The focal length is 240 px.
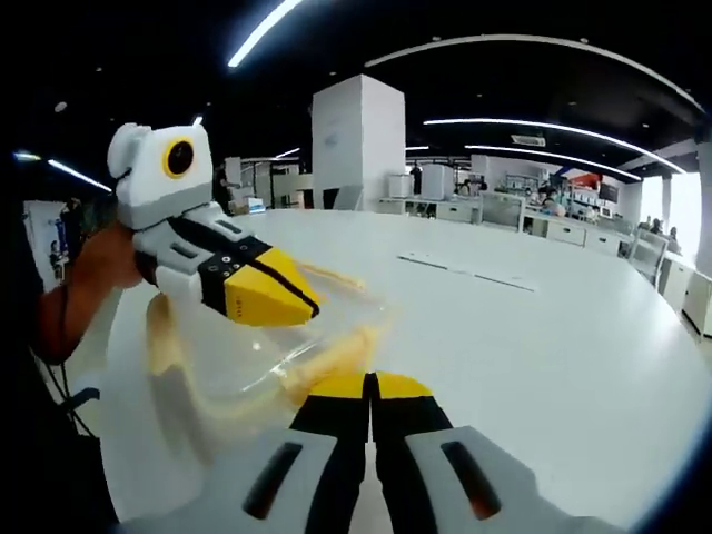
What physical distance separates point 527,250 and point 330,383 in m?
0.698

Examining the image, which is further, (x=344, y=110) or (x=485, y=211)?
(x=344, y=110)

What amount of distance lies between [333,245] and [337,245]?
0.012m

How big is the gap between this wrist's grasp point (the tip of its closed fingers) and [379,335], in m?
0.128

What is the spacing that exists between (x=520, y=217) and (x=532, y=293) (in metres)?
1.875

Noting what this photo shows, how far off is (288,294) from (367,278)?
293mm

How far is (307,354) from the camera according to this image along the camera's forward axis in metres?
0.221

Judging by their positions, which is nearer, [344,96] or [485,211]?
[485,211]

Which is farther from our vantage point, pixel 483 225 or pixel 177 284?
pixel 483 225

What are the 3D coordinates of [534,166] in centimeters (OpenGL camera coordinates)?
(480.1, 306.2, -506.3)

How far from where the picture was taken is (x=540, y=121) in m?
3.229

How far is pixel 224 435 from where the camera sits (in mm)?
119

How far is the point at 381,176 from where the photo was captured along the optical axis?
314.9 centimetres

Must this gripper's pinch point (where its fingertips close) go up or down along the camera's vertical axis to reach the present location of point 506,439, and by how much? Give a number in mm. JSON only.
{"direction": "down", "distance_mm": 69}

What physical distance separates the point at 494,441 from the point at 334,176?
137.06 inches

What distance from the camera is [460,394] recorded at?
0.169m

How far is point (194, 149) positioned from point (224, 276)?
0.098m

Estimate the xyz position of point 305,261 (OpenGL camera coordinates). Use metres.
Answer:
(-0.142, 0.021, -0.504)

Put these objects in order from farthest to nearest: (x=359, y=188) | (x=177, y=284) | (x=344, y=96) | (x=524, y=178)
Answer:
(x=524, y=178) > (x=344, y=96) > (x=359, y=188) > (x=177, y=284)

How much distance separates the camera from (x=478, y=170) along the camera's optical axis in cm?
554.8

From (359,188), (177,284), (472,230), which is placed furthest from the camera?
(359,188)

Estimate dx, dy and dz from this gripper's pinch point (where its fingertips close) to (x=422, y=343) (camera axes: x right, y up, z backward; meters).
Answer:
(0.045, -0.022, -0.113)

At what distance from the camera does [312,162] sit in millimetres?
3418

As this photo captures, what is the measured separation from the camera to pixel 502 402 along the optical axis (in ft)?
0.498

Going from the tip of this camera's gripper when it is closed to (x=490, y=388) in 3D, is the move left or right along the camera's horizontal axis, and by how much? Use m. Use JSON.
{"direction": "right", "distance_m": 0.095}

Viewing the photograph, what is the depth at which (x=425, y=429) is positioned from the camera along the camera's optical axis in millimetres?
61

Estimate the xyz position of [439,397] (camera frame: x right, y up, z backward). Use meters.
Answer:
(0.059, -0.105, -0.169)
